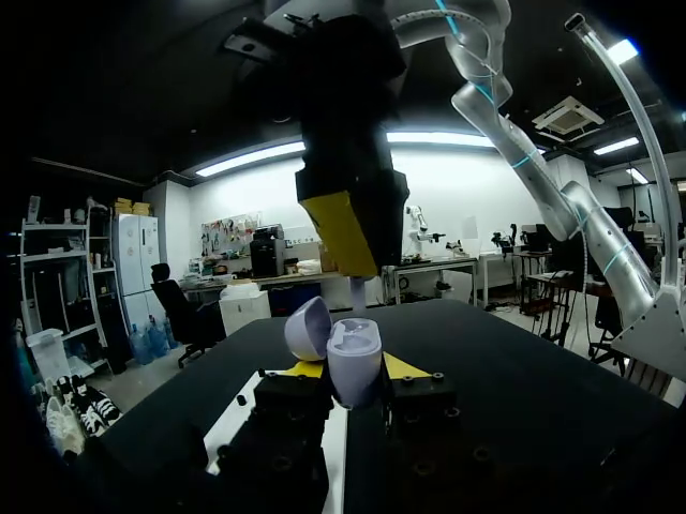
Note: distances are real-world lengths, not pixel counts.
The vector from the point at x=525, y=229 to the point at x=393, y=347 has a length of 3.86 metres.
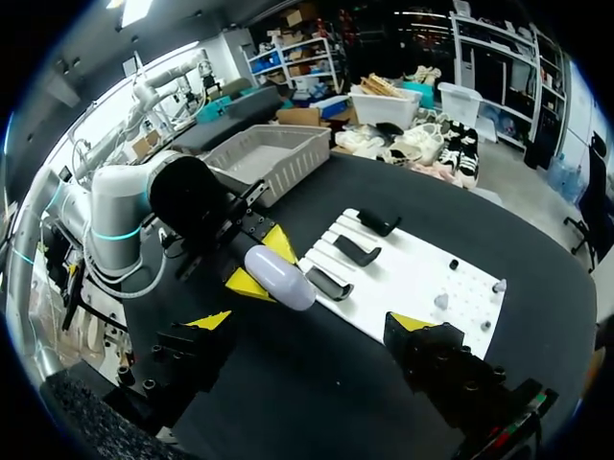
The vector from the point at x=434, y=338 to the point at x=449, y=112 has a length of 1.43 metres.
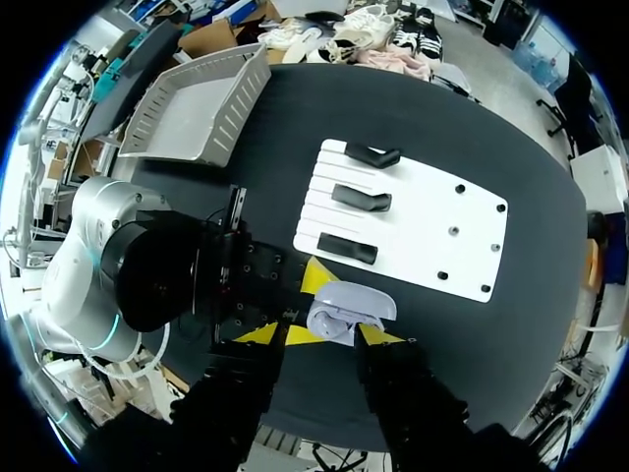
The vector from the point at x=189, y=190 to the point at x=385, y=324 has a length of 0.39 metres.
